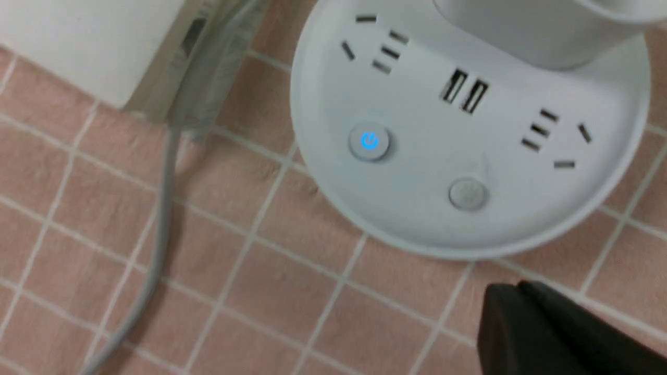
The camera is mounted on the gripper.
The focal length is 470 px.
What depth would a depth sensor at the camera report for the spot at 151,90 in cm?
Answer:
20.0 centimeters.
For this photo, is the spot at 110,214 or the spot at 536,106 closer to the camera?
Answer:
The spot at 536,106.
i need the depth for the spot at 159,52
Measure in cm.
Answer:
19.2 centimeters.
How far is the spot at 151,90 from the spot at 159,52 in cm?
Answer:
1.7 centimeters.
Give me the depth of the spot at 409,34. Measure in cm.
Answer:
18.4 centimeters.
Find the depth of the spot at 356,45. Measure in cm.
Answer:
18.7 centimeters.
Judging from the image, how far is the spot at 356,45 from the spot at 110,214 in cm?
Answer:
14.6 centimeters.
